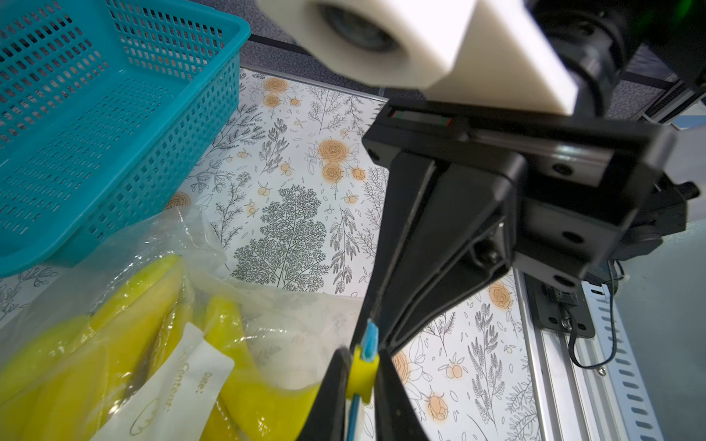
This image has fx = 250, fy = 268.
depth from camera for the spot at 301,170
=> Approximately 14.0 in.
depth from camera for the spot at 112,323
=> Approximately 6.9 in.
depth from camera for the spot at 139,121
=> Approximately 14.0 in.
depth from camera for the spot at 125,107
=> Approximately 14.3 in.
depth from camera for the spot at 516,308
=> Approximately 11.9 in.
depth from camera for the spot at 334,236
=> Approximately 12.3 in.
